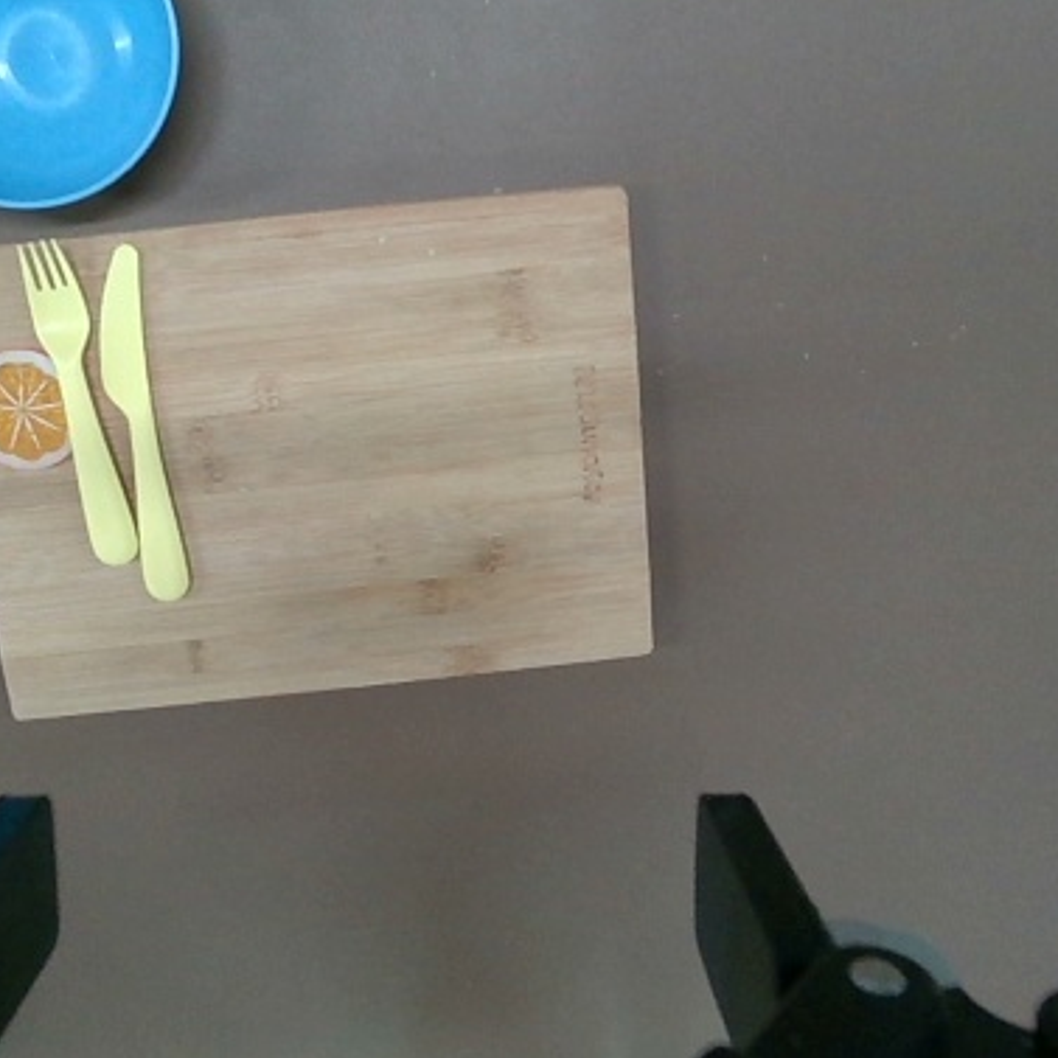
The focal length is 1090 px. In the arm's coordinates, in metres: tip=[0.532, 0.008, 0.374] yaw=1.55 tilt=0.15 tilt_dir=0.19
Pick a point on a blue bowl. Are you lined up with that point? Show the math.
Blue bowl: pixel (9, 18)
Where the gripper would land: (399, 358)
Error right in the image ≈ -0.167 m
Error up in the image ≈ 0.159 m
Image right, in the arm's axes = (cos(yaw), sin(yaw)) = (cos(1.55), sin(1.55)) = (0.021, 1.000)
Image up, in the arm's axes = (-sin(yaw), cos(yaw)) = (-1.000, 0.021)
Move = error right × image right + error up × image up = -0.167 × (0.021, 1.000) + 0.159 × (-1.000, 0.021) = (-0.163, -0.164) m
Goal = tip + move = (0.532, 0.008) + (-0.163, -0.164) = (0.369, -0.156) m
Length of the move = √((-0.163)² + (-0.164)²) = 0.231 m
Lined up (within 0.02 m)? 0.231 ≥ 0.02, so no
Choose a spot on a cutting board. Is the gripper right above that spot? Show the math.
Cutting board: pixel (397, 388)
Where the gripper would land: (399, 358)
Error right in the image ≈ -0.001 m
Error up in the image ≈ -0.015 m
Image right, in the arm's axes = (cos(yaw), sin(yaw)) = (cos(1.55), sin(1.55)) = (0.021, 1.000)
Image up, in the arm's axes = (-sin(yaw), cos(yaw)) = (-1.000, 0.021)
Move = error right × image right + error up × image up = -0.001 × (0.021, 1.000) + (-0.015) × (-1.000, 0.021) = (0.015, -0.001) m
Goal = tip + move = (0.532, 0.008) + (0.015, -0.001) = (0.547, 0.007) m
Length of the move = √(0.015² + (-0.001)²) = 0.015 m
Lined up (within 0.02 m)? 0.015 < 0.02, so yes
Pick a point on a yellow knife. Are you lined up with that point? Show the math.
Yellow knife: pixel (122, 298)
Where the gripper would land: (399, 358)
Error right in the image ≈ -0.128 m
Error up in the image ≈ 0.032 m
Image right, in the arm's axes = (cos(yaw), sin(yaw)) = (cos(1.55), sin(1.55)) = (0.021, 1.000)
Image up, in the arm's axes = (-sin(yaw), cos(yaw)) = (-1.000, 0.021)
Move = error right × image right + error up × image up = -0.128 × (0.021, 1.000) + 0.032 × (-1.000, 0.021) = (-0.035, -0.127) m
Goal = tip + move = (0.532, 0.008) + (-0.035, -0.127) = (0.497, -0.119) m
Length of the move = √((-0.035)² + (-0.127)²) = 0.132 m
Lined up (within 0.02 m)? 0.132 ≥ 0.02, so no
